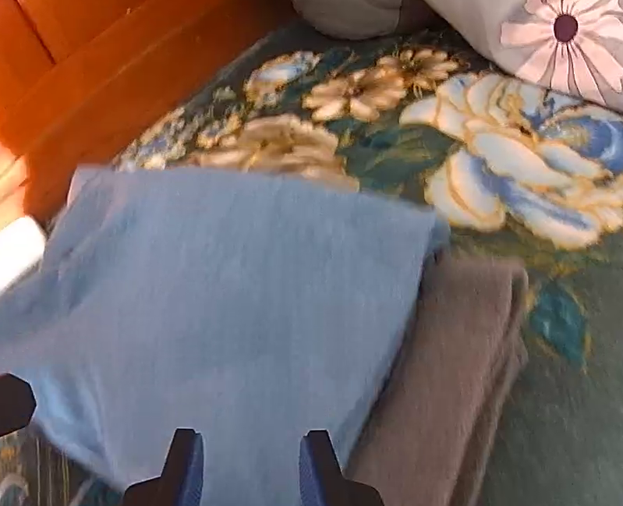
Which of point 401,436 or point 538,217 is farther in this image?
point 538,217

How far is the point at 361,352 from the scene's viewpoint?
17.1cm

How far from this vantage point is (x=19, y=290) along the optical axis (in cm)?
22.9

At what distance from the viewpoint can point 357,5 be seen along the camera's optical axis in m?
0.474

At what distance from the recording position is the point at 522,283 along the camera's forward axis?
19.0cm

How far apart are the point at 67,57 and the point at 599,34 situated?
50.6cm

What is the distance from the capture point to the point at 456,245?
11.95 inches

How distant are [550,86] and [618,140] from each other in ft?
0.281

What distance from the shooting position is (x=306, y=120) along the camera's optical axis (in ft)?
1.399

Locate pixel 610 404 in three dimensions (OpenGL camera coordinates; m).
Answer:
(0.163, -0.074, -0.210)

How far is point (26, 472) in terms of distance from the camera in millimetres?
244

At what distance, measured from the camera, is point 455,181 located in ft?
1.115

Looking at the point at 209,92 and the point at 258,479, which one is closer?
the point at 258,479

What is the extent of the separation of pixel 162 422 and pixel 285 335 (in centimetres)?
5.8

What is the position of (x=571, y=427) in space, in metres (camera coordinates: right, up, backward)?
(0.138, -0.084, -0.209)

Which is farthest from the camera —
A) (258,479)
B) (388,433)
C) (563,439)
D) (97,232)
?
(97,232)

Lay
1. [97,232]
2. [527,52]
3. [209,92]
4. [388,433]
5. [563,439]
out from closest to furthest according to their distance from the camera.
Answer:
[388,433], [563,439], [97,232], [527,52], [209,92]

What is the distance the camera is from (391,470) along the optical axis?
0.514ft

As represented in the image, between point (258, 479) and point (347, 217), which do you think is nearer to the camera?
point (258, 479)

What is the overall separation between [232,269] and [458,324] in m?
0.097

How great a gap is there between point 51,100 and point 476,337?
1.446 feet

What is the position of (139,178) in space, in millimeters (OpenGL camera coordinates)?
(-96, 44, -258)

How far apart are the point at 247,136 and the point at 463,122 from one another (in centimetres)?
19.4
